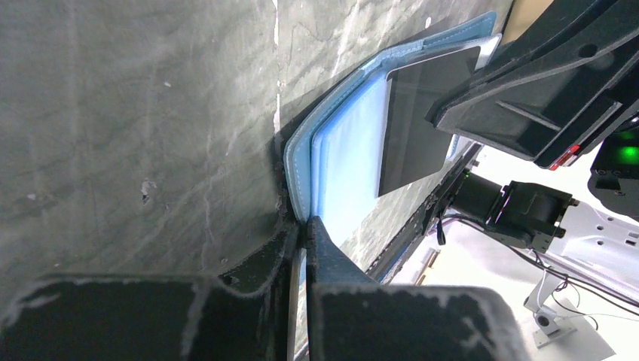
Am I right that the spot at pixel (x=613, y=144) is closer to the camera than the spot at pixel (x=298, y=227), or not? Return a boolean.
Answer:
false
How far away does the spot at pixel (x=211, y=271) sit from the point where this was shot in m?
Answer:
0.120 m
Which is closer to where the photo was taken from, the spot at pixel (x=464, y=180) or the spot at pixel (x=143, y=260)?
Answer:
the spot at pixel (x=143, y=260)
How far back from the lens is the spot at pixel (x=530, y=328) in m?
Answer:
0.849 m
What's the depth to the spot at pixel (x=276, y=260) in m?
Answer:
0.092 m
